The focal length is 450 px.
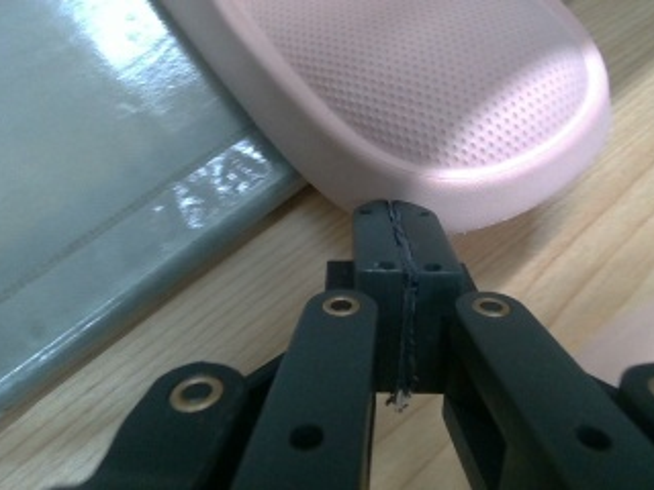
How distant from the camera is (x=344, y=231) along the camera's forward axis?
14.1 cm

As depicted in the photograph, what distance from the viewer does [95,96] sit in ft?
0.53

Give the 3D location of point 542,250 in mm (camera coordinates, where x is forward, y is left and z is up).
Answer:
(134, -68, -2)

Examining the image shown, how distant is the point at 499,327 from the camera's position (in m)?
0.07

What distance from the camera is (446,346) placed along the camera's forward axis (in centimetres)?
7.9

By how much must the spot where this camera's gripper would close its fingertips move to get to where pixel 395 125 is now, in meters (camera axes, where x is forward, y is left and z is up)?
(0.002, -0.004, 0.025)

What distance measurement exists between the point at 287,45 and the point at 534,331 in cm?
9.9

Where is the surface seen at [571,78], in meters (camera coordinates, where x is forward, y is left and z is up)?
(0.102, -0.059, 0.040)

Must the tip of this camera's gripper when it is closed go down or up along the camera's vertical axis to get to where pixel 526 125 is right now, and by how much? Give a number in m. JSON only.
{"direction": "up", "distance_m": 0.025}

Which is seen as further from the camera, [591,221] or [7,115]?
[7,115]

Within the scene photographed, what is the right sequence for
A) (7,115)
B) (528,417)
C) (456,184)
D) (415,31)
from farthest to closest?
(7,115)
(415,31)
(456,184)
(528,417)

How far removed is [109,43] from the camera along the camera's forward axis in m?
0.17

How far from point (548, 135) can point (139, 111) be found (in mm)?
131

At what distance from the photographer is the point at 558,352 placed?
0.202 feet

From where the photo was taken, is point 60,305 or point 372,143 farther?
point 60,305

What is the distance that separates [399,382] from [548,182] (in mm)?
66

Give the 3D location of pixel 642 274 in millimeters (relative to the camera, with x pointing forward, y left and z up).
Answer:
(130, -98, -9)

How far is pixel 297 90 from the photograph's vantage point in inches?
4.60

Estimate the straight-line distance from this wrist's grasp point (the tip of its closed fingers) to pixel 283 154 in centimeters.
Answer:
4.6

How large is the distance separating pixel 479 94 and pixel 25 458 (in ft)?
0.50

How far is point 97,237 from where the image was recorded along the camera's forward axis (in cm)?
14.2

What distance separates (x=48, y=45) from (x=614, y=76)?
0.21 metres

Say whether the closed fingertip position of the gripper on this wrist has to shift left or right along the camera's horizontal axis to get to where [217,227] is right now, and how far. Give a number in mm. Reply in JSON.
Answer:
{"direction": "left", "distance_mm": 46}

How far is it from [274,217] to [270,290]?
24 mm

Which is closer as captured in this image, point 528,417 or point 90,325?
point 528,417

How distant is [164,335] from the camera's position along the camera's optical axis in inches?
5.21

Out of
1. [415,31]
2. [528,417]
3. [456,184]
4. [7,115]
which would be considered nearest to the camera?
[528,417]
